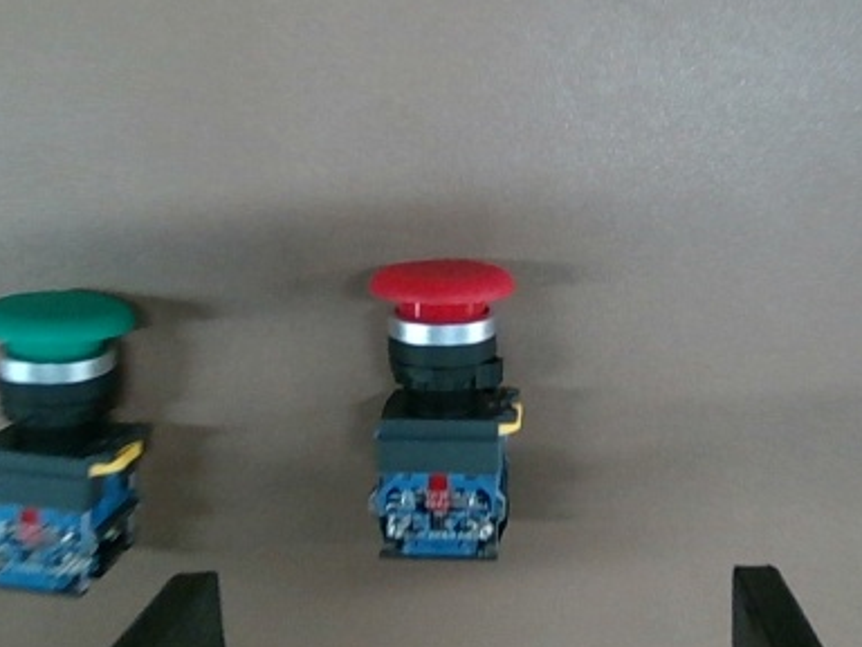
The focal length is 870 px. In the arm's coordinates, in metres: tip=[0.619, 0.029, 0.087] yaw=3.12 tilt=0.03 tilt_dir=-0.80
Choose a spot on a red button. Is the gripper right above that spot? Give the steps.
Red button: at (443, 412)
Where the gripper would land: (497, 468)
Gap right in the image: about -0.014 m
Gap up in the image: about 0.015 m
Image right, in the arm's axes = (cos(yaw), sin(yaw)) = (cos(3.12), sin(3.12)) = (-1.000, 0.022)
Image up, in the arm's axes = (-sin(yaw), cos(yaw)) = (-0.022, -1.000)
Move = gap right * image right + gap up * image up = -0.014 * (-1.000, 0.022) + 0.015 * (-0.022, -1.000) = (0.014, -0.015) m
Goal = tip + move = (0.619, 0.029) + (0.014, -0.015) = (0.633, 0.014) m
Distance to move = sqrt(0.014^2 + (-0.015)^2) = 0.021 m
Lined up (within 0.02 m)? 0.021 >= 0.02, so no
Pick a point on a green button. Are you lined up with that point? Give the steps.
Green button: at (46, 445)
Where the gripper would land: (497, 468)
Gap right in the image: about -0.123 m
Gap up in the image: about 0.006 m
Image right, in the arm's axes = (cos(yaw), sin(yaw)) = (cos(3.12), sin(3.12)) = (-1.000, 0.022)
Image up, in the arm's axes = (-sin(yaw), cos(yaw)) = (-0.022, -1.000)
Move = gap right * image right + gap up * image up = -0.123 * (-1.000, 0.022) + 0.006 * (-0.022, -1.000) = (0.123, -0.009) m
Goal = tip + move = (0.619, 0.029) + (0.123, -0.009) = (0.742, 0.020) m
Distance to move = sqrt(0.123^2 + (-0.009)^2) = 0.123 m
Lined up (within 0.02 m)? 0.123 >= 0.02, so no
